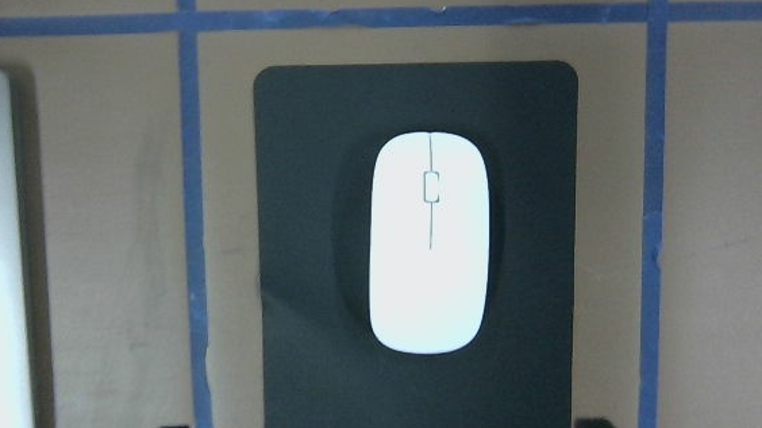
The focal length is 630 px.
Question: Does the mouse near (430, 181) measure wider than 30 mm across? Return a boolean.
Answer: true

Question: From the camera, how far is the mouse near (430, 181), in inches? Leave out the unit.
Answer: 12.1

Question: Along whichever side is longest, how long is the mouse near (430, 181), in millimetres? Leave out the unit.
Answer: 111

